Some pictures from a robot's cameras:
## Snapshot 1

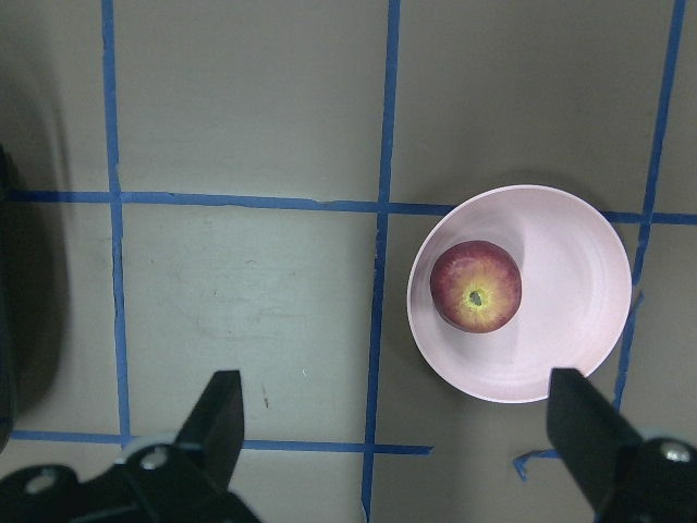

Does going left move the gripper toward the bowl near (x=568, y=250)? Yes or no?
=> No.
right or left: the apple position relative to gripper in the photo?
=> Right.
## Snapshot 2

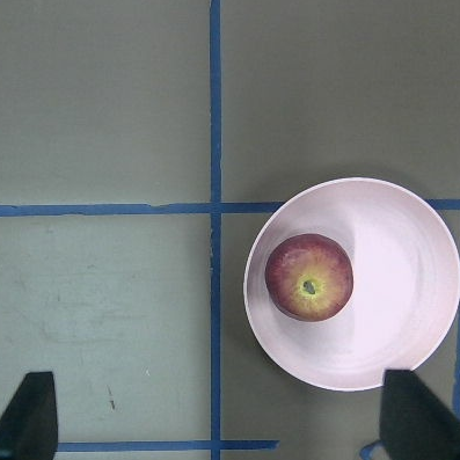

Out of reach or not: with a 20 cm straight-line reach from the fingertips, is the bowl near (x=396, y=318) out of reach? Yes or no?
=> Yes.
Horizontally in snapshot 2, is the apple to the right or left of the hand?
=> Right.
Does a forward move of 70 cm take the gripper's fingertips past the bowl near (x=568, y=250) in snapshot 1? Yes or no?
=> Yes.
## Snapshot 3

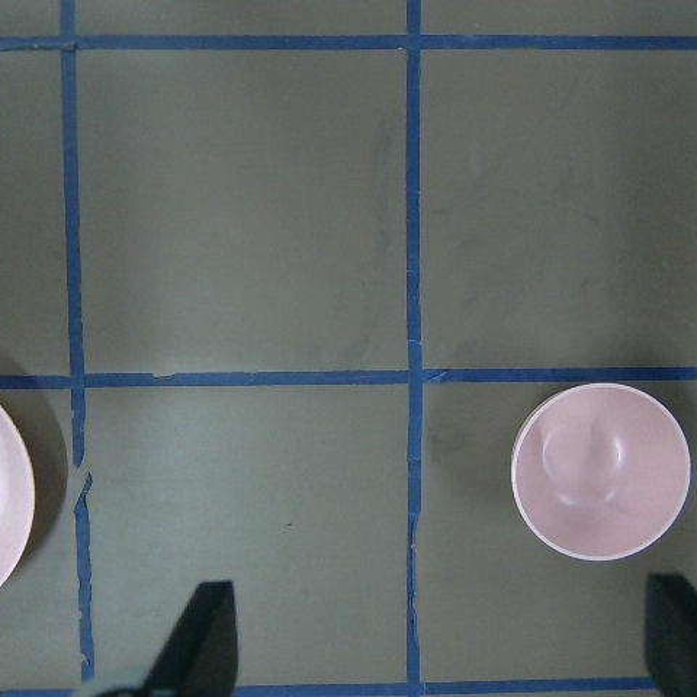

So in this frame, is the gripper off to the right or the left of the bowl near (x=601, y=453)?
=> Left.
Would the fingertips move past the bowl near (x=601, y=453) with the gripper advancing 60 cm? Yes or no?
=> Yes.
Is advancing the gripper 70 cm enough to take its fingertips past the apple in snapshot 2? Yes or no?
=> Yes.
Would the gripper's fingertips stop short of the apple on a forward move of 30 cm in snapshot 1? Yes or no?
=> No.
